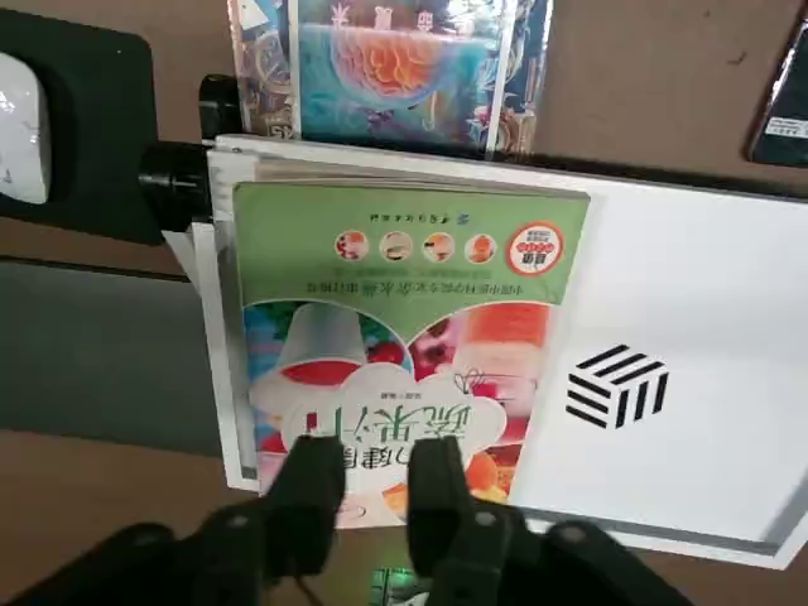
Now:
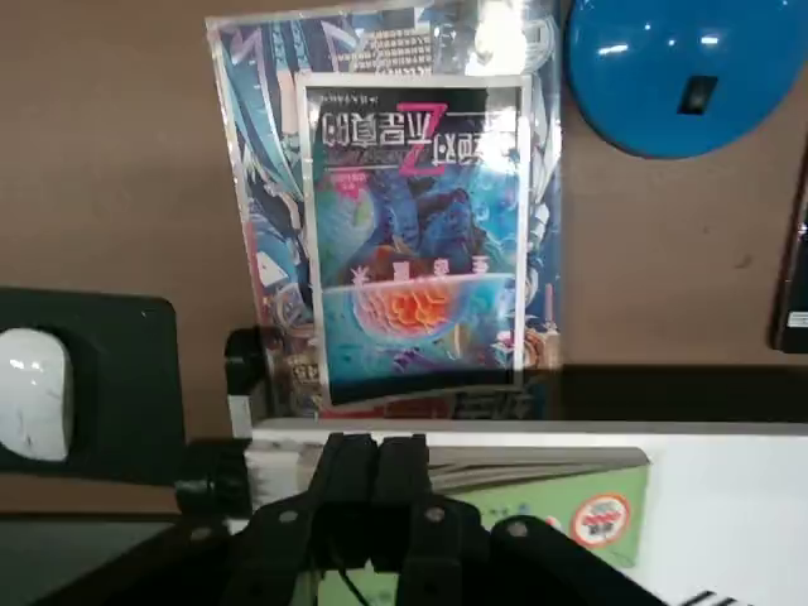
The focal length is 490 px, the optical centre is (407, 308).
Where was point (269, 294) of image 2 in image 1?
[248, 40]
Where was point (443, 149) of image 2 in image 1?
out of view
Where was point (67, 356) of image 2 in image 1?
[40, 87]
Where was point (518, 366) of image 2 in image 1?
[490, 145]
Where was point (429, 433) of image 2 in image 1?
[385, 155]
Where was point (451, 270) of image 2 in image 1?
[435, 27]
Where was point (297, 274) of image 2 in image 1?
[277, 19]
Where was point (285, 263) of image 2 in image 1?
[266, 6]
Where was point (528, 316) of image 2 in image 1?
[508, 93]
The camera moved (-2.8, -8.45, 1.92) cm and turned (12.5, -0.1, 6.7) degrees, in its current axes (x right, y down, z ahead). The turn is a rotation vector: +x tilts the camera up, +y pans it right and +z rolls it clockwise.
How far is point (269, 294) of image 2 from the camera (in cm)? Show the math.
Same point in image 1: (248, 40)
Lens distortion: small
With the camera's turn undone = (248, 40) rotated by (-12.5, 0.1, -6.7) degrees = (240, 184)
Parallax in y = 184 − 294 = -110 px
Pixels from centre = 184 − 308 = -124 px
Depth = (focal length × move down − pixels from centre × move ahead) / parallax = (490 × (-8.45) − (-124) × 1.92) / (-110) = (-4140.5 − (-238.08)) / (-110) = -3902.42 / (-110) = 35.5 cm
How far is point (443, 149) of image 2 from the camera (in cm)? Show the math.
Same point in image 1: out of view, so can't triangulate
Depth by eye ≈ 29.8 cm
